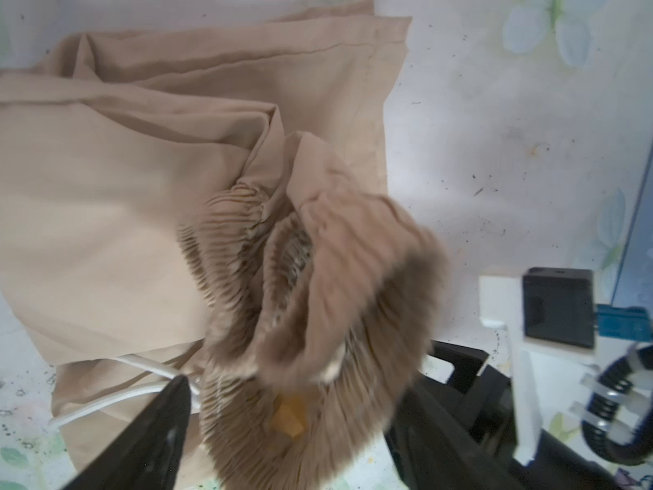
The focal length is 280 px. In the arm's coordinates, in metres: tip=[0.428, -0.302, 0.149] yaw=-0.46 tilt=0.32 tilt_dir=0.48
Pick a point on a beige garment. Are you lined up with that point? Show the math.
Beige garment: pixel (78, 154)
Spot straight below the gripper: (259, 269)
Offset right in the picture ≈ -0.100 m
Offset up in the picture ≈ 0.080 m
Picture right, in the arm's axes = (cos(yaw), sin(yaw)) = (cos(-0.46), sin(-0.46)) = (0.896, -0.444)
Picture up, in the arm's axes = (-sin(yaw), cos(yaw)) = (0.444, 0.896)
Move = offset right × picture right + offset up × picture up = -0.100 × (0.896, -0.444) + 0.080 × (0.444, 0.896) = (-0.054, 0.116) m
Target = tip + move = (0.428, -0.302) + (-0.054, 0.116) = (0.374, -0.186) m
Length of the move = √((-0.054)² + 0.116²) = 0.128 m
Lined up (within 0.02 m)? 0.128 ≥ 0.02, so no
